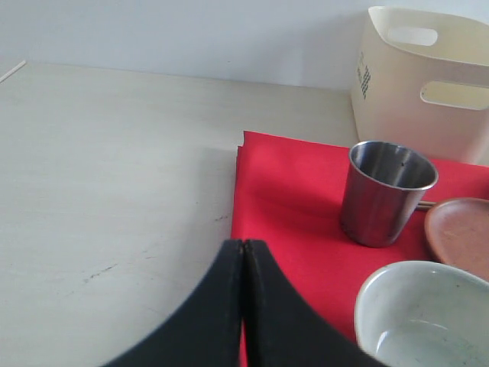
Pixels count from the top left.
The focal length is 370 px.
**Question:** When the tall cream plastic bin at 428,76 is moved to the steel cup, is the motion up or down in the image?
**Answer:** down

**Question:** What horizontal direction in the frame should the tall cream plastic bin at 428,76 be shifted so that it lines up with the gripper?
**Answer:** left

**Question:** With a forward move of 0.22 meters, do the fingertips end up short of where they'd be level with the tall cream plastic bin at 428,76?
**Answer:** Yes

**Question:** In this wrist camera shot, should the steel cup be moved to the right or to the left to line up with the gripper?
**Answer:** left

